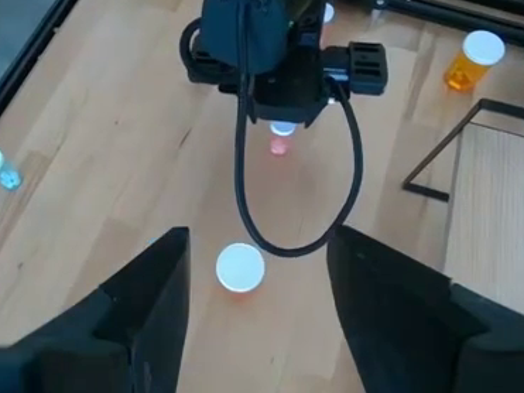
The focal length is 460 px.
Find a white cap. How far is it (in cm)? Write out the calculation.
Location: (483, 45)
Edge pixels: (465, 38), (502, 57)
Size in pixels = sqrt((502 - 465)**2 + (57 - 38)**2) = 42 px
True size ~ 4.5 cm
Depth = focal length * true size / size in pixels = 460 * 4.5 / 42 = 49.3 cm
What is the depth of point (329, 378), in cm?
44.8
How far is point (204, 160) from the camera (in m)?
0.55
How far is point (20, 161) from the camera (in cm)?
55.2
